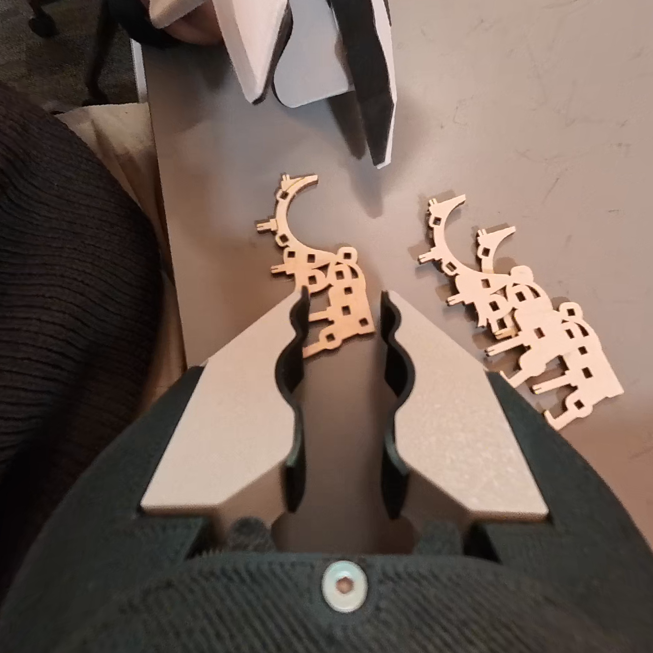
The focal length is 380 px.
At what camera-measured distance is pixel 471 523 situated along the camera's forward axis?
0.201ft

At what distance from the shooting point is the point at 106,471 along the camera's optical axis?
71 millimetres

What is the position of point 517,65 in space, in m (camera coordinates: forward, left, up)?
(0.192, -0.102, 0.136)

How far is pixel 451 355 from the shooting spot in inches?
3.79

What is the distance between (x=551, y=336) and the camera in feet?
0.47

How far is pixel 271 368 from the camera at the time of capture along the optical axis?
0.09m

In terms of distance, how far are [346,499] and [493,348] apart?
3.16 inches

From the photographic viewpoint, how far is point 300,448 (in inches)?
2.96

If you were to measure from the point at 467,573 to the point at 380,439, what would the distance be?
9.4cm

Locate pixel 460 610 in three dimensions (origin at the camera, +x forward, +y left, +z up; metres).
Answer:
(0.047, -0.017, -0.036)

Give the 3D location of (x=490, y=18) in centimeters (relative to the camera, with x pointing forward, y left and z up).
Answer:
(20.3, -9.2, 16.9)

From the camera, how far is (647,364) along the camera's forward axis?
14.3 cm

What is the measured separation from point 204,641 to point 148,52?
26.2 centimetres

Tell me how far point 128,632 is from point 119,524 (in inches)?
0.73

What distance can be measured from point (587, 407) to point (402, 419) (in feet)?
0.34

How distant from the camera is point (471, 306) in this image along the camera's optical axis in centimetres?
15.6

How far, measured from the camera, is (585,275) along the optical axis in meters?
0.16
